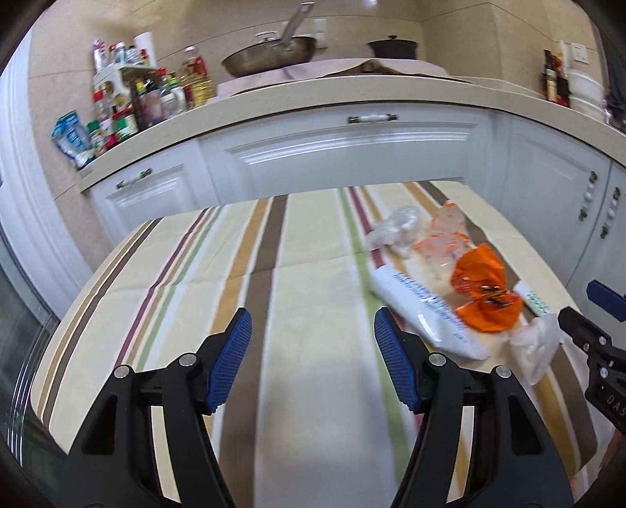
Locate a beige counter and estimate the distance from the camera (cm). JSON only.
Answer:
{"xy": [313, 93], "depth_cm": 42.1}

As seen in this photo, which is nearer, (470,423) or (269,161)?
(470,423)

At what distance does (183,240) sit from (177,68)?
80.8cm

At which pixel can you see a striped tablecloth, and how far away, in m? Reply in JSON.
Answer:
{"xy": [305, 281], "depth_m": 0.265}

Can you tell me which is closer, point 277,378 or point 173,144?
point 277,378

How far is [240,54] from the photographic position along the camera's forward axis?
49.8 centimetres

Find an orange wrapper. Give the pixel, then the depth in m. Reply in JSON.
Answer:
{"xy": [485, 293], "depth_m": 0.165}

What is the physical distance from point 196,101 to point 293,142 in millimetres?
452

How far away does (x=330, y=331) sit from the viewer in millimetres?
208

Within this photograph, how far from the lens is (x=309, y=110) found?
1.490 ft

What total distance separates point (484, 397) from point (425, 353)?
31mm

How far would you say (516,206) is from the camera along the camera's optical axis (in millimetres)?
518

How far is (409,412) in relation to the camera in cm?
13.7

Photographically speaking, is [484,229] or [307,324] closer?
[307,324]

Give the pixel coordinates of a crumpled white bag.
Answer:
[534,347]

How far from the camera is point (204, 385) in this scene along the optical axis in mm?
64

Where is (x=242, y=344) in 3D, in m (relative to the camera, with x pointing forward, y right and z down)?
(0.104, -0.033, 0.043)

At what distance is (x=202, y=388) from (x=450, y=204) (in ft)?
1.024

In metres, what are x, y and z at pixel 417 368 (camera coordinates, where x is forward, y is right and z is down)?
(0.072, 0.036, 0.040)

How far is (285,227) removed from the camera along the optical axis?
36.5 cm

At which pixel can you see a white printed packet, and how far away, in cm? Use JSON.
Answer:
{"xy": [423, 312], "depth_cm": 18.9}

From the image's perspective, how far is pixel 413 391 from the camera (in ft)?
0.211
